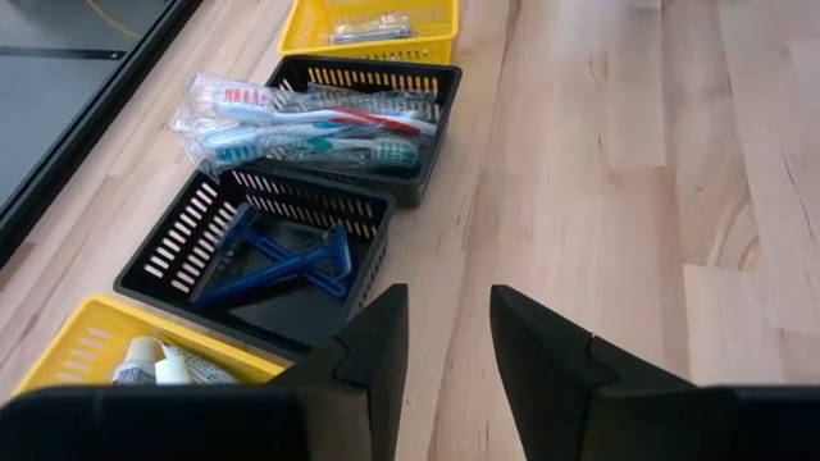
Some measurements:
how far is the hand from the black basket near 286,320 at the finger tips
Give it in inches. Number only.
8.1
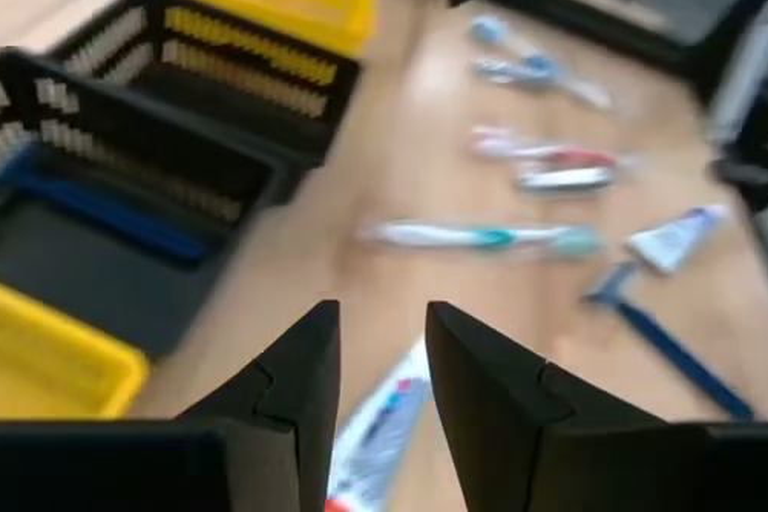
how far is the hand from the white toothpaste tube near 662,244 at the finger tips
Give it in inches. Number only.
13.6
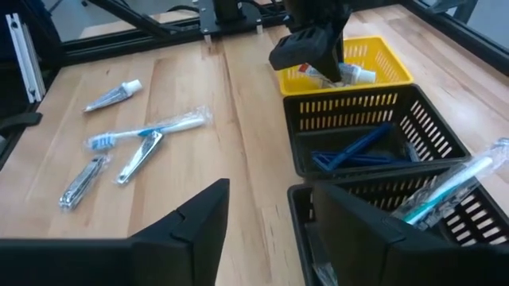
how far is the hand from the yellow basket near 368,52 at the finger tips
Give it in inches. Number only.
13.6
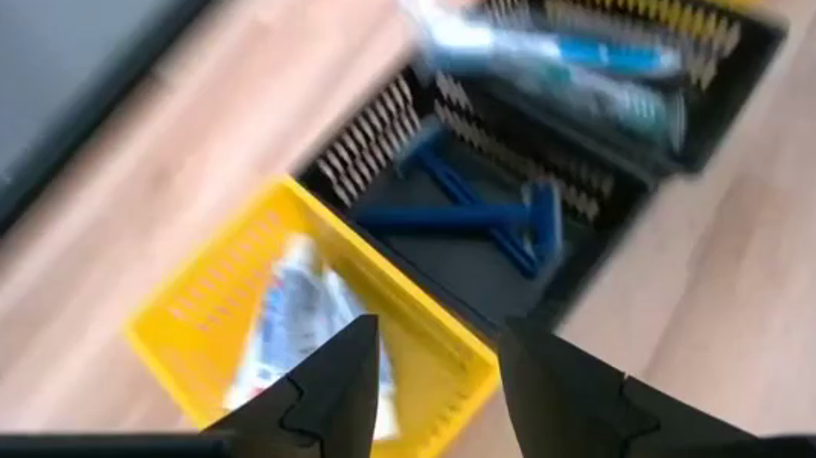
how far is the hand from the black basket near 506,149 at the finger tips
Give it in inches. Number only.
8.2
